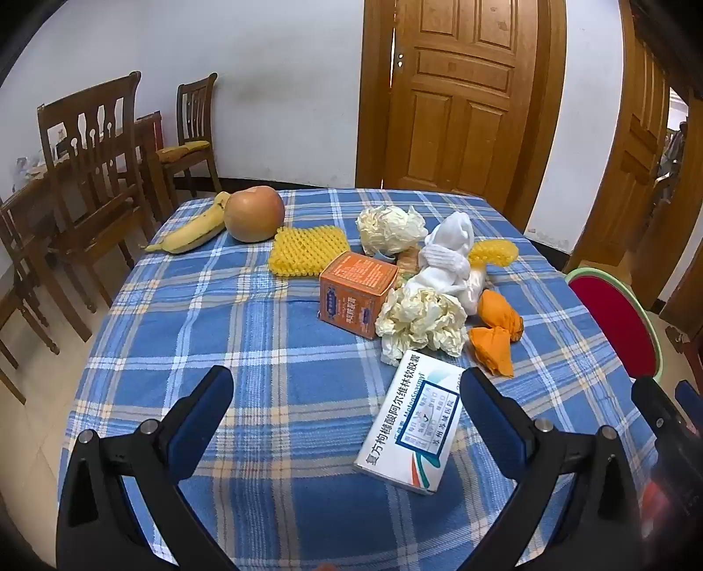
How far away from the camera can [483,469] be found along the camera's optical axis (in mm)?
130

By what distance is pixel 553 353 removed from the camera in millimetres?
198

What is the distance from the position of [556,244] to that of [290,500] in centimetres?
163.8

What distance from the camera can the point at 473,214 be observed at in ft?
1.32

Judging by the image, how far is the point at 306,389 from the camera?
0.17 metres

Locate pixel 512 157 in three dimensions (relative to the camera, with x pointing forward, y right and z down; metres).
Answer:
(1.165, 0.909, -0.738)

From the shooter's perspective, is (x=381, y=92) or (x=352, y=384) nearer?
(x=352, y=384)

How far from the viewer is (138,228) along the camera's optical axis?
79.6 centimetres

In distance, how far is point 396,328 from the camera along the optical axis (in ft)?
0.59

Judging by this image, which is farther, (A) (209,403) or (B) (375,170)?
(B) (375,170)

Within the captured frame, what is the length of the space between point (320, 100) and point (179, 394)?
1467 mm

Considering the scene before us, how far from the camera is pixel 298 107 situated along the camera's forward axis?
121.9 centimetres

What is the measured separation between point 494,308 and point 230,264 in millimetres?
260

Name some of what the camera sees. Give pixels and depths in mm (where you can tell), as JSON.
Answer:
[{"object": "white medicine box", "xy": [409, 422], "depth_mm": 142}, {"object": "small orange box", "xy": [356, 294], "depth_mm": 186}, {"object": "bunched white cloth", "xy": [448, 255], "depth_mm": 199}, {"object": "yellow foam net", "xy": [306, 251]}, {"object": "crumpled cream paper ball", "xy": [422, 323], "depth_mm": 172}]

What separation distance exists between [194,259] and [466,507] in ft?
1.13

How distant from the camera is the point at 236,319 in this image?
21.4 cm

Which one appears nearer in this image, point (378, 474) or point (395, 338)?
point (378, 474)

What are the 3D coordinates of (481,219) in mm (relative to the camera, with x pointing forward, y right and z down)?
(389, 216, -115)
